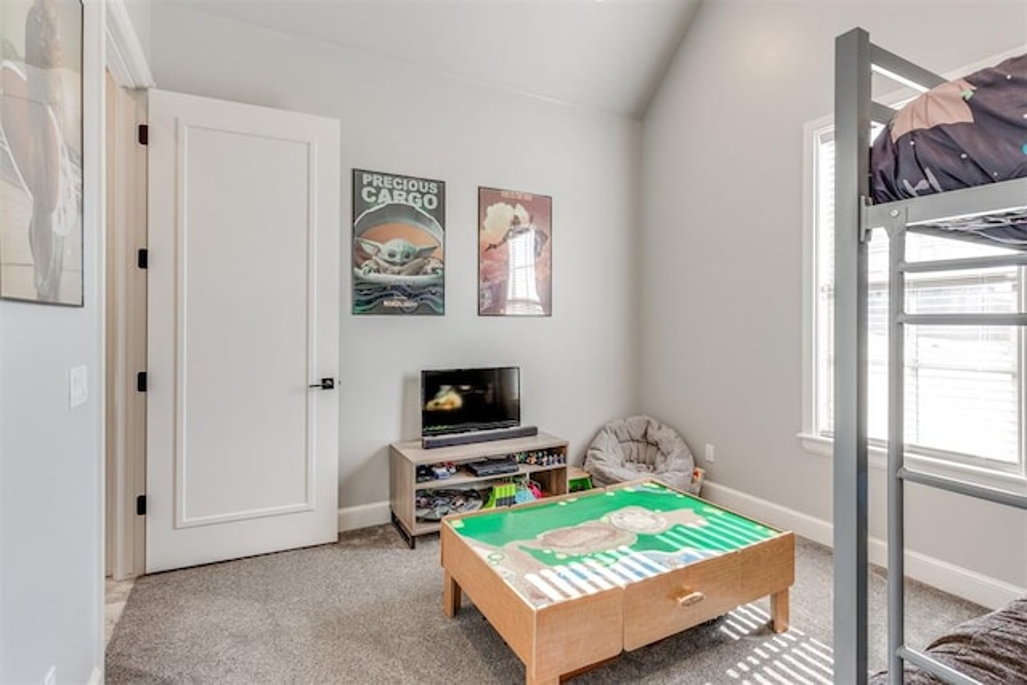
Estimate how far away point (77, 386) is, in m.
1.48
